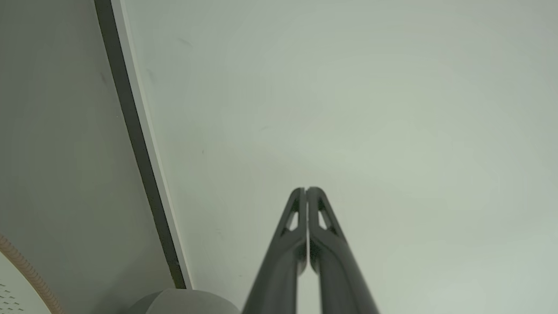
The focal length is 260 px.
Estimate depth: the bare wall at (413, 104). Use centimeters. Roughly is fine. Around 63cm
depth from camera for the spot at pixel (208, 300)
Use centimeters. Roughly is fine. Around 70cm
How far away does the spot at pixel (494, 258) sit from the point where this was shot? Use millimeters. Around 760mm
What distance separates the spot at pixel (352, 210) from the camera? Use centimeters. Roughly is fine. Around 76cm
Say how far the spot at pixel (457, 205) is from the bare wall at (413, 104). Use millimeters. Around 341mm
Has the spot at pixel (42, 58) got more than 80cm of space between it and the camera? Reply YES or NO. NO
